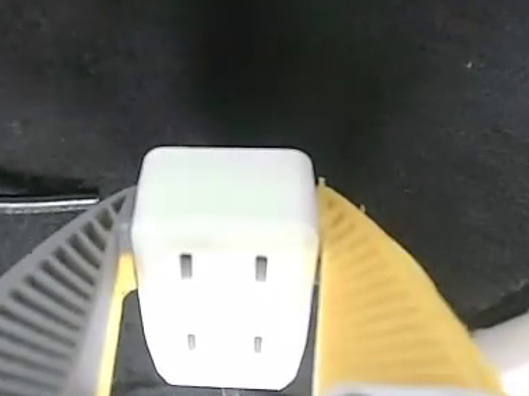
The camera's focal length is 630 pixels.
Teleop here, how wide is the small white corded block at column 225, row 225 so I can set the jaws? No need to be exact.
31 mm
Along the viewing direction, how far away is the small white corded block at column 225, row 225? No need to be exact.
105 mm
